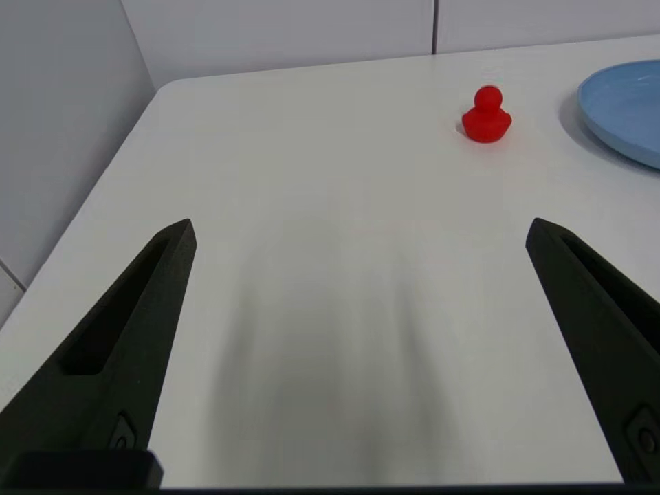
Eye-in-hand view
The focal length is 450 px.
the duck seen at <487, 115> physical width (centimeters) = 3.9
viewer distance to the duck seen at <487, 115> (centimeters) = 41.2
